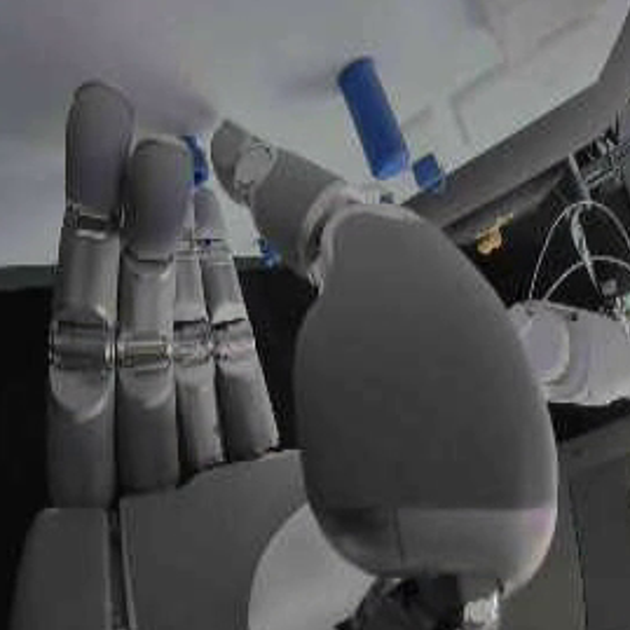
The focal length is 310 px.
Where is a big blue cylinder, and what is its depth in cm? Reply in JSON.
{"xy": [387, 155], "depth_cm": 10.4}
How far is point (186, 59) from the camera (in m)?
0.09
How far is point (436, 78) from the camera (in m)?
0.15
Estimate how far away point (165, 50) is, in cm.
8.4
